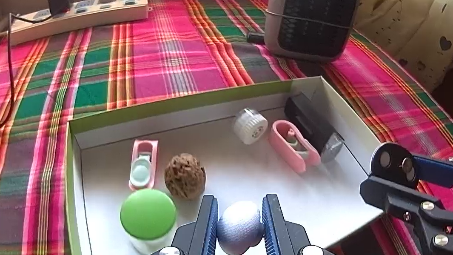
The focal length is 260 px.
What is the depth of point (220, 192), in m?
0.192
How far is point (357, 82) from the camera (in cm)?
33.7
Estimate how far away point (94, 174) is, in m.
0.181
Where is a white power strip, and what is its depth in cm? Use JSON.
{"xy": [131, 6], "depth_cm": 35.0}
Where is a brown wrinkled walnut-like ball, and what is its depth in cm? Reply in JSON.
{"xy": [185, 173], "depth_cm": 16.7}
